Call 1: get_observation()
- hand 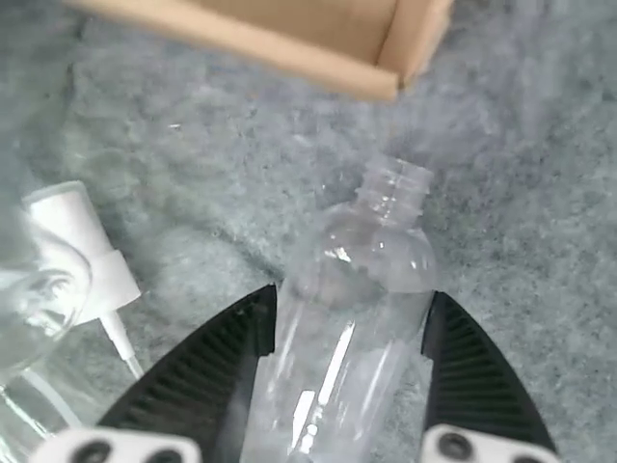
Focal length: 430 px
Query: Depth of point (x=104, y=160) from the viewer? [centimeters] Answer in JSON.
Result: {"answer_cm": 13.6}
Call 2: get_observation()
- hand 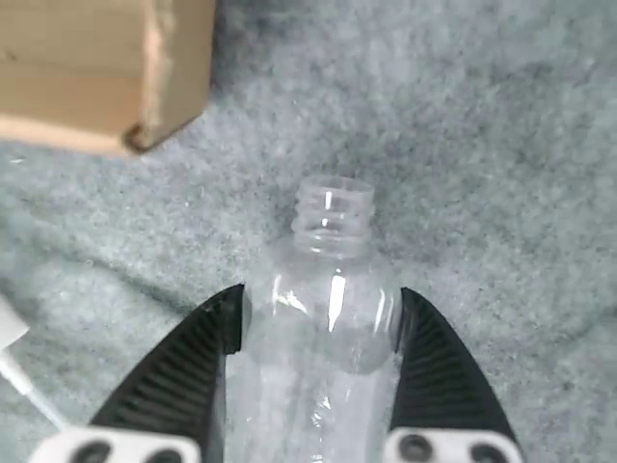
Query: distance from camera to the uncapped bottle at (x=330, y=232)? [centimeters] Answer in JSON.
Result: {"answer_cm": 11.6}
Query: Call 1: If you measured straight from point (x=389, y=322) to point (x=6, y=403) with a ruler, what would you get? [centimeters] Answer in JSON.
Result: {"answer_cm": 14.3}
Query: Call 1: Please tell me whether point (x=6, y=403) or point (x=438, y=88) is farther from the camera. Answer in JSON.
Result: {"answer": "point (x=6, y=403)"}
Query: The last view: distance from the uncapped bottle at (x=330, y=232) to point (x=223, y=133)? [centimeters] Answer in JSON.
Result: {"answer_cm": 4.1}
